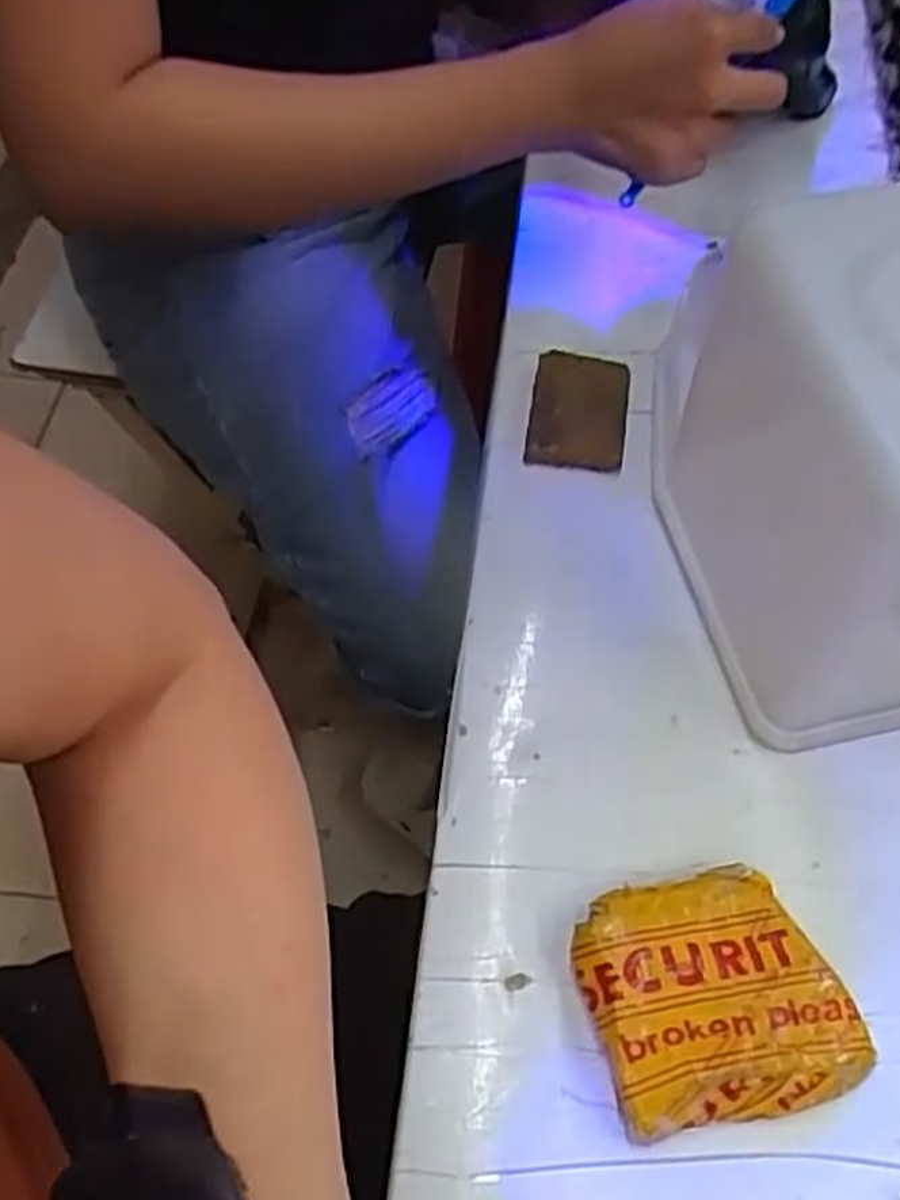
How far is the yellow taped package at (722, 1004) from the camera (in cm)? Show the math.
Edges: (678, 878), (761, 1120)
Real size ≈ 9.5 cm
Size in the image = √((761 - 678)² + (1120 - 878)²) = 256 px
Focal length ≈ 1030 px
Depth = focal length × real size / size in the image = 1030 × 9.5 / 256 = 38.2 cm
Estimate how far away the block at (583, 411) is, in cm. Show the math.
Edges: (584, 355), (571, 469)
Real size ≈ 6.0 cm
Size in the image = √((584 - 571)² + (469 - 355)²) = 115 px
Depth = focal length × real size / size in the image = 1030 × 6.0 / 115 = 53.7 cm
